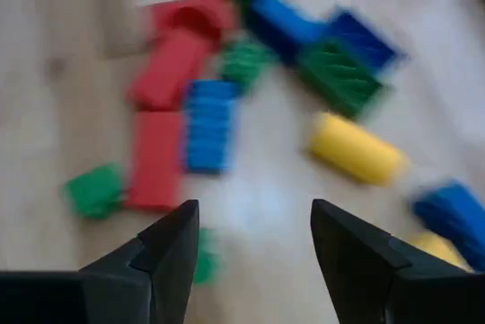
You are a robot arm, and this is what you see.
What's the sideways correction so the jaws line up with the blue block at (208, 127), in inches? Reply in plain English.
The left/right displacement of the blue block at (208, 127) relative to the tool tip is 0.9 in to the left.
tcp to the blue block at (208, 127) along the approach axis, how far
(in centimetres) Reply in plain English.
Projected onto the approach axis, the distance from the fingertips to the blue block at (208, 127) comes to 9.6 cm.
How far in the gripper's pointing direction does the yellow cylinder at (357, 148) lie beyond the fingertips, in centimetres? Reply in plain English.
For the fingertips to be even with the yellow cylinder at (357, 148), the arm must advance 9.2 cm.
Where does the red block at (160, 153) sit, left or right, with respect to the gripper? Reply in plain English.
The red block at (160, 153) lies to the gripper's left.
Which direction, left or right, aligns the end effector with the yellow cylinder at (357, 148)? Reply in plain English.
With the gripper as reference, the yellow cylinder at (357, 148) sits to the right.
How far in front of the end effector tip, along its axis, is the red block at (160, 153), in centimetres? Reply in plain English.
In the gripper's forward direction, the gap from the tips to the red block at (160, 153) measures 7.4 cm.
